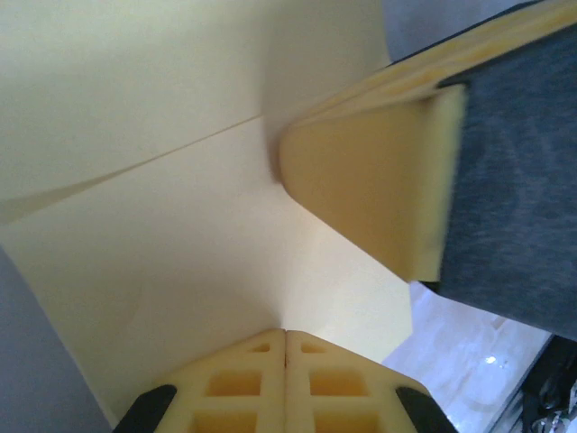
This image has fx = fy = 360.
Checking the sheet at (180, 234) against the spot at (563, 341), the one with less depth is the sheet at (180, 234).
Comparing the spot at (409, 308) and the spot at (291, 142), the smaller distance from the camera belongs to the spot at (291, 142).
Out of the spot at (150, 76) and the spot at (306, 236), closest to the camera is the spot at (150, 76).
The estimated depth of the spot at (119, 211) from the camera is 0.07 meters.
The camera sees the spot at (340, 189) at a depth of 0.07 meters.
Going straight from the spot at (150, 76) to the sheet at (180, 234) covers 0.03 meters.
